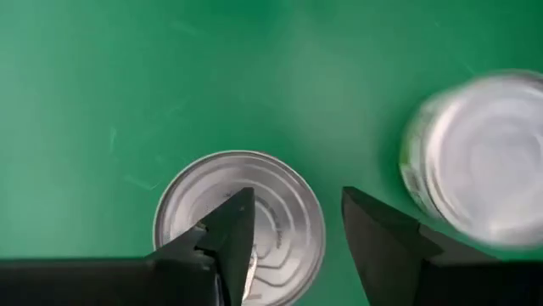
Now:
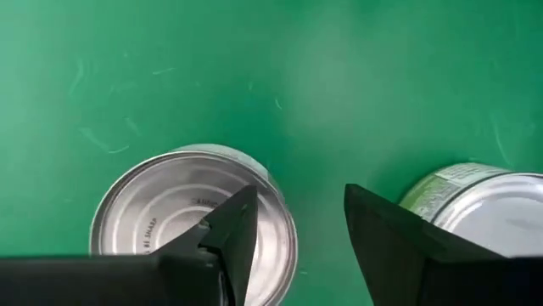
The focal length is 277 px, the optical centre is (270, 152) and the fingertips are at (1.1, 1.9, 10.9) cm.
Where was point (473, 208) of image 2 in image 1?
[449, 136]
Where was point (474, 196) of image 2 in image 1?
[446, 121]
